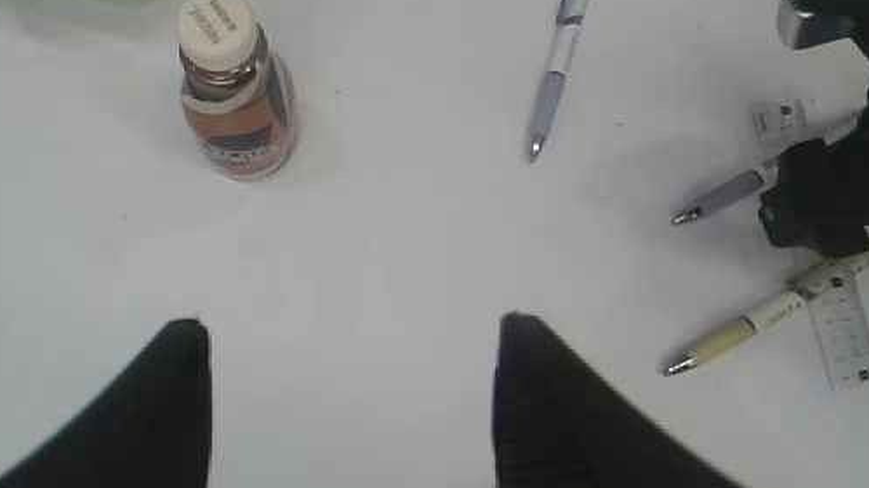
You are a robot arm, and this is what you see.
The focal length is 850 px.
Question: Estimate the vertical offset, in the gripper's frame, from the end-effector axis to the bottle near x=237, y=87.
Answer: Down by 3.4 cm

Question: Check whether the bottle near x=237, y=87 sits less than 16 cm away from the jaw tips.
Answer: No

